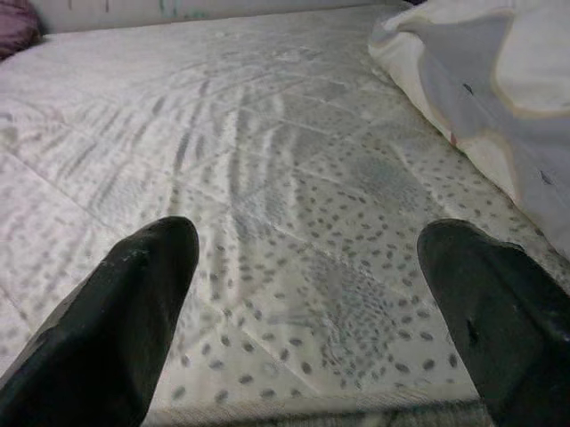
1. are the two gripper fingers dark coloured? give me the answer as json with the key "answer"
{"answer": "yes"}
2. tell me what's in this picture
two dark gripper fingers are pointed at a pale quilted mattress with a spotted pattern, with soft bedding around its edges.
3. Find the depth of pixel (478, 88).
0.372 metres
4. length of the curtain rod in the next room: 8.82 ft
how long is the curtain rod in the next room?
8.82 ft
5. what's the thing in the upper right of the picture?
a white and grey pillow
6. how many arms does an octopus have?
an octopus has eight arms.
7. Is the pillow located at (500, 99) farther from the camera than pixel (52, 57), or is it the other way around?
Pixel (52, 57)
8. What's the straight distance from the pillow located at (500, 99) over to pixel (354, 152)?
0.169 metres
